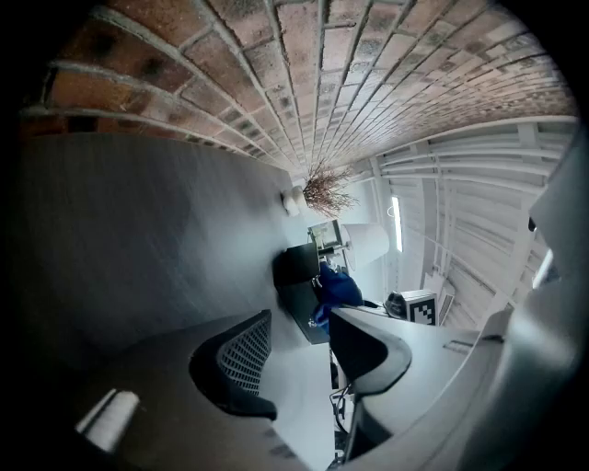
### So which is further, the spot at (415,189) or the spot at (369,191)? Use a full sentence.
For the spot at (415,189) versus the spot at (369,191), the deeper object is the spot at (369,191).

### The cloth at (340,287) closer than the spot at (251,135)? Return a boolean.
True

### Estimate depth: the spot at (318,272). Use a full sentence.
The z-distance from the camera to the spot at (318,272) is 24.5 centimeters.

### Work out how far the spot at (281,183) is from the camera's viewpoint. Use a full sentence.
The camera is separated from the spot at (281,183) by 56.9 centimeters.

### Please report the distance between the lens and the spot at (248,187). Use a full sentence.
From the viewpoint of this photo, the spot at (248,187) is 25.8 centimeters away.

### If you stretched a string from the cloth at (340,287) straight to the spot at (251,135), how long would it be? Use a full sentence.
As the crow flies, the cloth at (340,287) to the spot at (251,135) is 51.7 centimeters.

